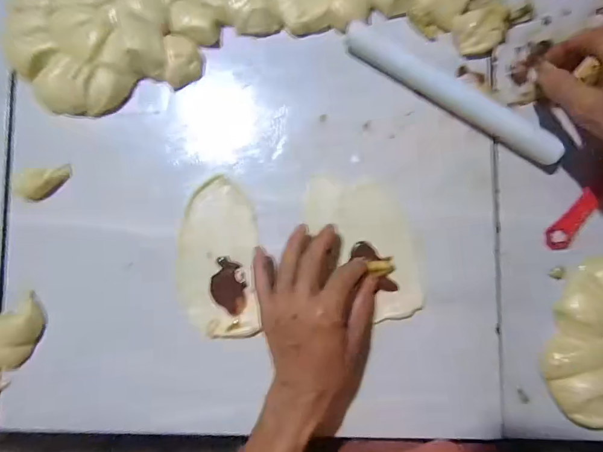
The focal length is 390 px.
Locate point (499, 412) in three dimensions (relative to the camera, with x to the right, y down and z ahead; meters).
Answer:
(0.189, 0.178, 0.371)

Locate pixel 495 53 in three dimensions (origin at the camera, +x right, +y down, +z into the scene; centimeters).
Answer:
(19.4, -17.3, 38.9)

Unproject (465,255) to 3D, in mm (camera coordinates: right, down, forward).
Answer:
(165, 30, 391)

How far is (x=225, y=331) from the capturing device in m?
0.383

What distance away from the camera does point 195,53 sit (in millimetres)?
399

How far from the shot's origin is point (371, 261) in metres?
0.379

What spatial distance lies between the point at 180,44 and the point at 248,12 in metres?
0.076

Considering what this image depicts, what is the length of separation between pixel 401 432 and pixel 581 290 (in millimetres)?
228

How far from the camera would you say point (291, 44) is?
397 millimetres

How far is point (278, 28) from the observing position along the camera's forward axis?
15.77 inches

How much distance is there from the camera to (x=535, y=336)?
1.220 feet

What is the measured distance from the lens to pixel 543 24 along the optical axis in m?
0.387

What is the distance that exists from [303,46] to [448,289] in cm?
29.2

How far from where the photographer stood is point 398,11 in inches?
15.36

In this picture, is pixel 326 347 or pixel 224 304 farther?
pixel 224 304

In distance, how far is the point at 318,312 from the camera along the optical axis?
31.4cm

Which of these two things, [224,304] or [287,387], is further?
[224,304]

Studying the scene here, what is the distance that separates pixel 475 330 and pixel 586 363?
9.7 centimetres

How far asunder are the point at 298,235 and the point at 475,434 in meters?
0.259

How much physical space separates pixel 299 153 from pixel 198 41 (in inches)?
6.15
